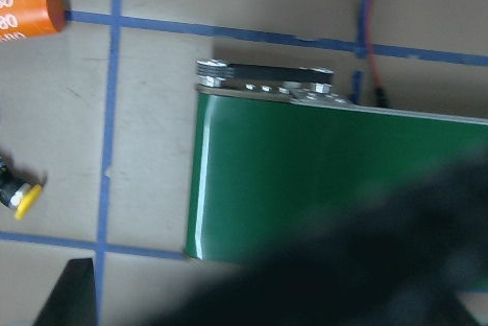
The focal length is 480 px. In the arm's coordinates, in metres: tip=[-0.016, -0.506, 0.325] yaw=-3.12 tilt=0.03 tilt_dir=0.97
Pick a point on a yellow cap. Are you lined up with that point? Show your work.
Yellow cap: at (27, 201)
Going straight down, the gripper lands at: (223, 118)
Gap right in the picture: about -0.196 m
Gap up in the picture: about -0.090 m
Picture right, in the arm's axes = (cos(yaw), sin(yaw)) = (cos(-3.12), sin(-3.12)) = (-1.000, -0.022)
Picture up, in the arm's axes = (-sin(yaw), cos(yaw)) = (0.022, -1.000)
Move = gap right * picture right + gap up * picture up = -0.196 * (-1.000, -0.022) + (-0.090) * (0.022, -1.000) = (0.194, 0.094) m
Goal = tip + move = (-0.016, -0.506) + (0.194, 0.094) = (0.178, -0.412) m
Length of the move = sqrt(0.194^2 + 0.094^2) = 0.216 m
Lined up (within 0.02 m)? 0.216 >= 0.02, so no
